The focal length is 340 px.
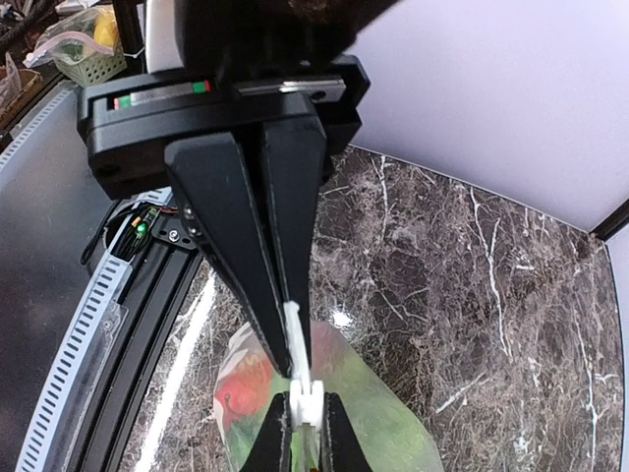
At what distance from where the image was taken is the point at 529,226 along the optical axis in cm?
49.3

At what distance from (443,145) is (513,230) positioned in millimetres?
188

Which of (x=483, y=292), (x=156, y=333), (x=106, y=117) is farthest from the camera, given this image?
(x=483, y=292)

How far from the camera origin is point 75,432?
0.892 ft

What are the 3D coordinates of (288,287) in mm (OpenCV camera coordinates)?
(-5, 15, 97)

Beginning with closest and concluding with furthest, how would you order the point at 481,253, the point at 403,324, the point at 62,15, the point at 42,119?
1. the point at 403,324
2. the point at 481,253
3. the point at 42,119
4. the point at 62,15

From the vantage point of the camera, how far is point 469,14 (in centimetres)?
34.3

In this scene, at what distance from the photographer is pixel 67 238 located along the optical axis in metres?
0.39

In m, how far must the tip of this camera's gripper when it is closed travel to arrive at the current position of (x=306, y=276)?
0.04

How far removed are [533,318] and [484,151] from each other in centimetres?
28.8

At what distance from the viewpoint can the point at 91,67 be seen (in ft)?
1.69

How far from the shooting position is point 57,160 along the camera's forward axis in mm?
457

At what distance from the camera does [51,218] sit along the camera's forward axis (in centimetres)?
40.2

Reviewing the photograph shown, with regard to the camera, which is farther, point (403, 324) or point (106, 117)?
point (403, 324)

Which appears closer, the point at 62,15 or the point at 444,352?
the point at 444,352

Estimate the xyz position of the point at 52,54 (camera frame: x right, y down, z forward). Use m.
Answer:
(-0.482, -0.347, 0.450)

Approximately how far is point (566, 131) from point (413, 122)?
27.1 cm

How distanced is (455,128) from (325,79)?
0.48 meters

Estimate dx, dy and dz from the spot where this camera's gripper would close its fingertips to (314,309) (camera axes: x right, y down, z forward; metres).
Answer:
(0.010, 0.033, 0.293)

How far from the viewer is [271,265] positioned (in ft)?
0.32

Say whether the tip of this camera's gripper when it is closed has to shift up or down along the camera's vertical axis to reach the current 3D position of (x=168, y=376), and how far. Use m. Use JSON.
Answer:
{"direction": "down", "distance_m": 0.100}

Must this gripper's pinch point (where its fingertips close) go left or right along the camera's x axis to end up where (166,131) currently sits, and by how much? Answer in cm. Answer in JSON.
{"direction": "left", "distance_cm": 3.8}

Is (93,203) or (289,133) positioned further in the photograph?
(93,203)

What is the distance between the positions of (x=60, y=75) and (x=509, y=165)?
0.98 metres

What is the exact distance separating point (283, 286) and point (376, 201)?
1.324 ft

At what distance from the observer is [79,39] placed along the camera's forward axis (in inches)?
18.36

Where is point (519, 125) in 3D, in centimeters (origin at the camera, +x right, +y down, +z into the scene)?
(34.6, -18.0, 44.9)
